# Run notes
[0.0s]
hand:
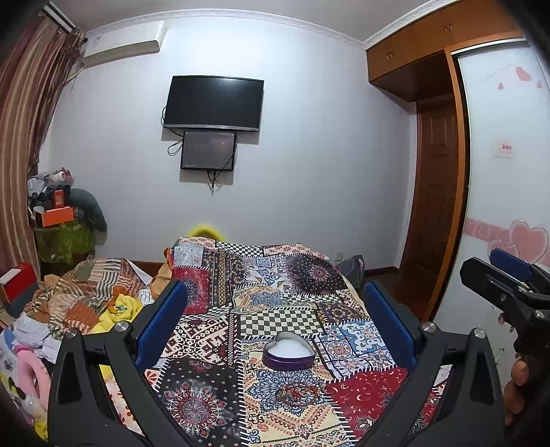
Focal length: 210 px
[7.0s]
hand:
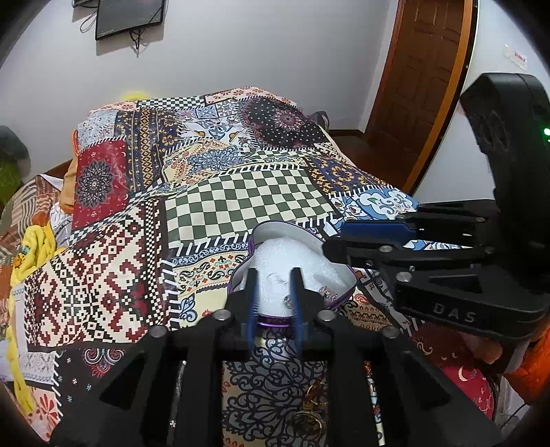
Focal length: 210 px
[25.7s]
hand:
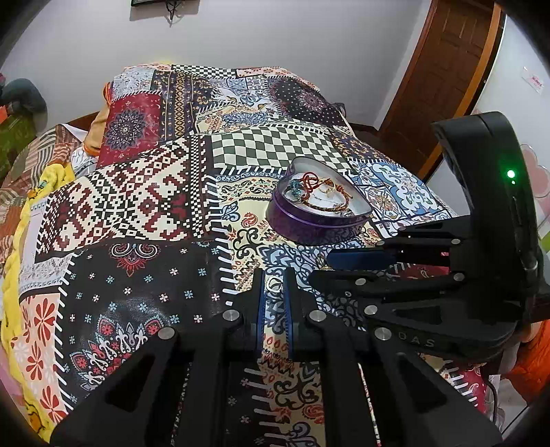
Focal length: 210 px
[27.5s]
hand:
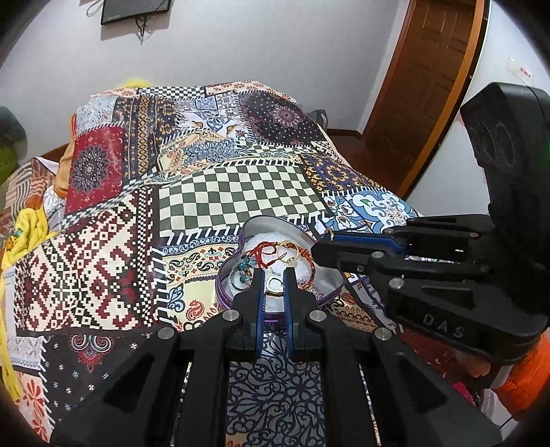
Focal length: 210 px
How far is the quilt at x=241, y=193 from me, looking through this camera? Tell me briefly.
0.8 feet, roughly.

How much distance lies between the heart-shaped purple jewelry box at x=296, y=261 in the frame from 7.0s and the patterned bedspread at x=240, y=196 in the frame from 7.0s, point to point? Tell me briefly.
Close to 0.4 feet.

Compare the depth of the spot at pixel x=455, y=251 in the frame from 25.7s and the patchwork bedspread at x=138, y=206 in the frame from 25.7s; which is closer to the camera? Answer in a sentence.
I'd say the spot at pixel x=455, y=251 in the frame from 25.7s.

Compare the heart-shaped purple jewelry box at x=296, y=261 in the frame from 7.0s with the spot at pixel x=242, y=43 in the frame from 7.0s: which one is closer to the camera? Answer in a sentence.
The heart-shaped purple jewelry box at x=296, y=261 in the frame from 7.0s is closer to the camera.

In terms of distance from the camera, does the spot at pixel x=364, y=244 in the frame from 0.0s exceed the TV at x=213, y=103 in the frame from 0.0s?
Yes

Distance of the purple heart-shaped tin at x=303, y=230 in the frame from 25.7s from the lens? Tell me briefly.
Looks like 0.6 feet.

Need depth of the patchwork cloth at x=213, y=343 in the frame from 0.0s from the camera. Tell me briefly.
1.3 feet or so.

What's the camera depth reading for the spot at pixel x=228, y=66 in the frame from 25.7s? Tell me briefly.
3.6 feet or so.

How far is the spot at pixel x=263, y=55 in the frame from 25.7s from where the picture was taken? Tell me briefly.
3.6 feet, roughly.

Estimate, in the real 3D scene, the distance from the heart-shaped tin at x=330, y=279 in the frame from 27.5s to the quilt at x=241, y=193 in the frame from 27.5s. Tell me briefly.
approx 0.5 feet

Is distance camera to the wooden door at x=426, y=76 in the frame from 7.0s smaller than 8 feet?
Yes

